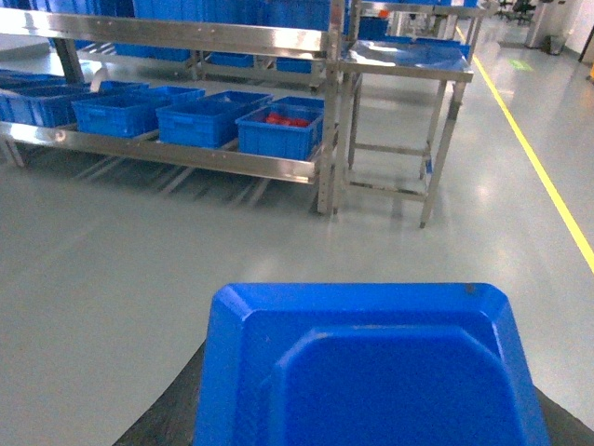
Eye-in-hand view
Who's farther from the camera here, the spot at (35, 25) or the spot at (59, 128)? The spot at (59, 128)
Guess how far the blue bin @ (209, 120) is from the lens. Give it in metres. 1.81 m
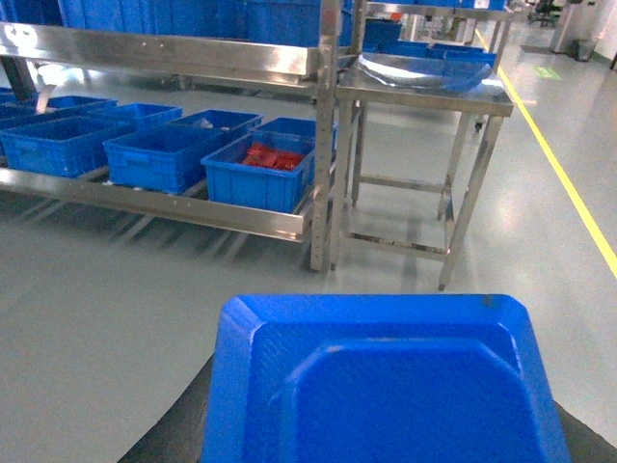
Who's farther from the camera here, the spot at (325, 51) or the spot at (446, 275)? The spot at (446, 275)
Guess how far the blue bin @ (159, 155) is from the lens. Give it in metres. 1.44 m
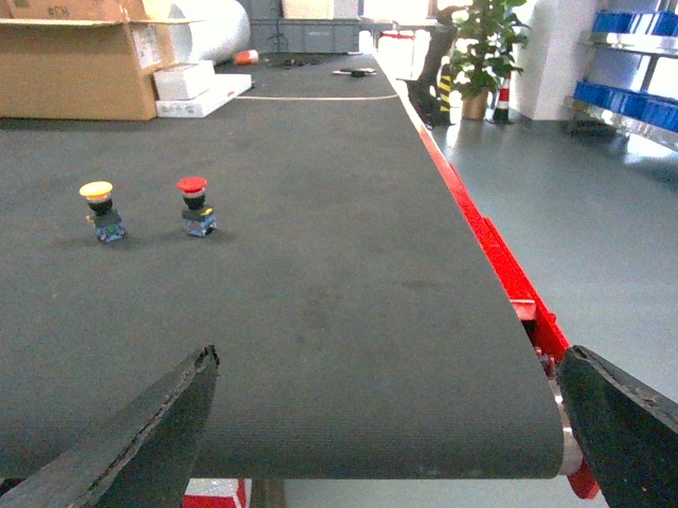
Who's farther from the camera here, the spot at (566, 375) or the spot at (265, 439)? The spot at (265, 439)
Guess how far the spot at (74, 282) is from the lens. Give it in metres. 0.51 m
